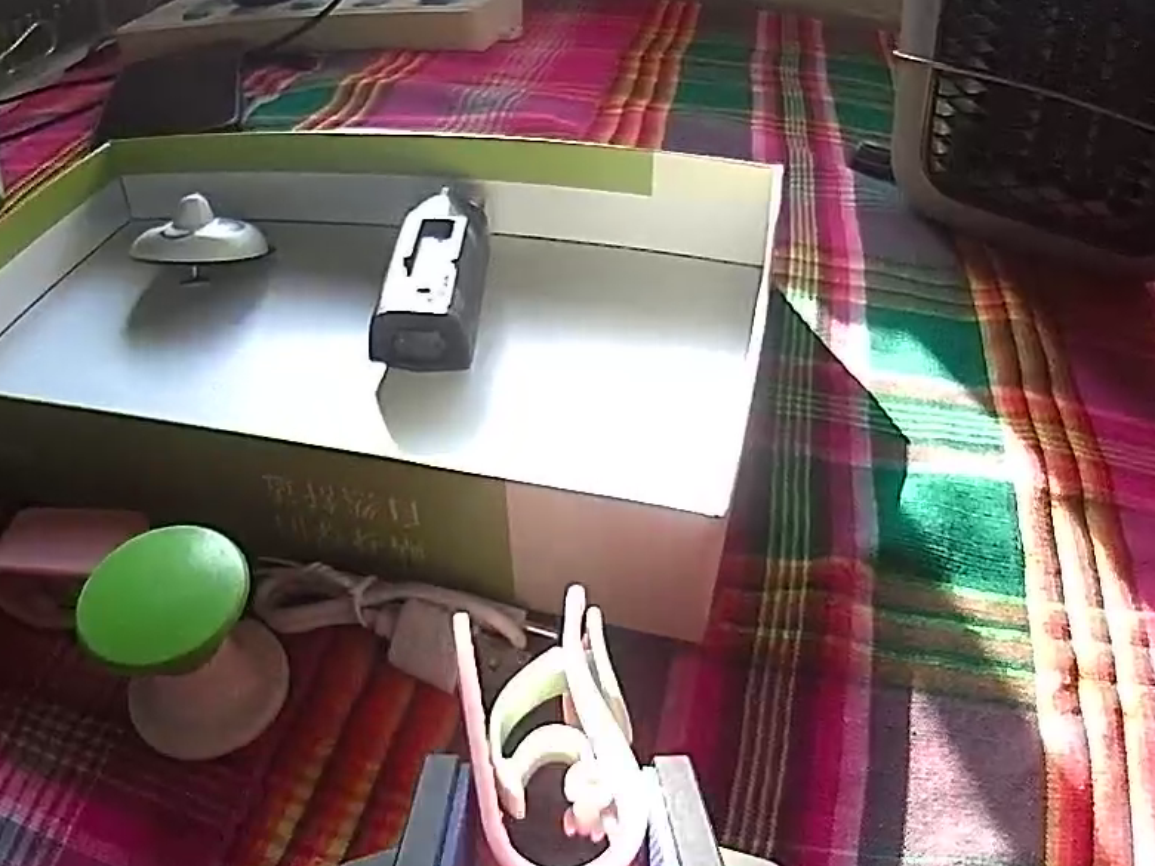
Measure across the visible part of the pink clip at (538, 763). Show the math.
Actual size: about 2.1 cm
Endpoints: (473, 773), (631, 750)
Size in the image = sqrt((631 - 473)^2 + (773 - 750)^2) = 160 px
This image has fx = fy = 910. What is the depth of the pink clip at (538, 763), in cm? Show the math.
Depth = focal length * actual size / size in the image = 910 * 2.1 / 160 = 11.9 cm
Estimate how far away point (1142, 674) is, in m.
0.166
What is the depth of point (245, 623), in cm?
17.8
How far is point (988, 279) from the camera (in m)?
0.268
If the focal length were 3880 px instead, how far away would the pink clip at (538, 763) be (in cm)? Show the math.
Depth = focal length * actual size / size in the image = 3880 * 2.1 / 160 = 50.9 cm
